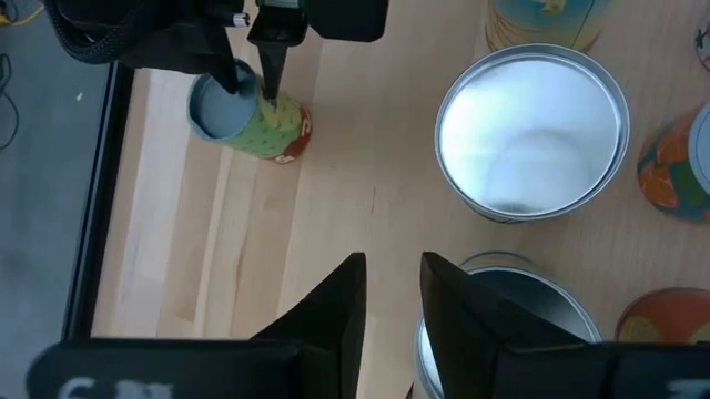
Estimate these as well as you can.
Q1. What's the depth of the spot at pixel (351, 206) in this frame?
A1. 314 mm

Q2. Given the spot at pixel (156, 282) and the spot at pixel (614, 185), return the one closer to the camera.
A2. the spot at pixel (614, 185)

Q3. How far is the spot at pixel (614, 185) located from the spot at pixel (170, 261)?
A3. 396 mm

Q4. does the camera sit more than 300 mm from the spot at pixel (499, 193)
A4. no

